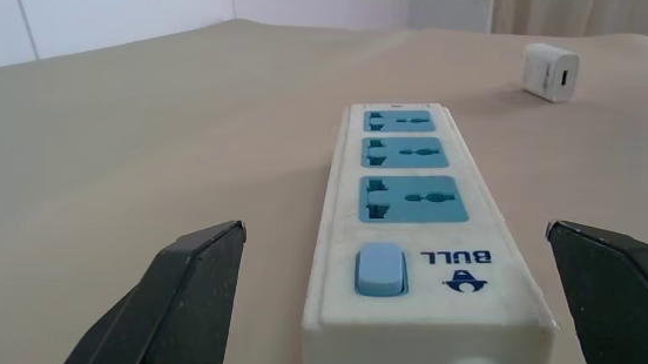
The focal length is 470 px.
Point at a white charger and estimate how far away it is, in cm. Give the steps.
Position in the image: (551, 72)
Endpoints: (523, 67), (577, 78)
Size in pixels = √((577 − 523)² + (78 − 67)²) = 55 px
Physical size ≈ 4.3 cm
Distance from the camera = focal length × physical size ÷ size in pixels = 470 × 4.3 ÷ 55 = 36.7 cm
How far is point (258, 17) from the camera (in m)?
0.834
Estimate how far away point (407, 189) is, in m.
0.151
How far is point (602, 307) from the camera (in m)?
0.082
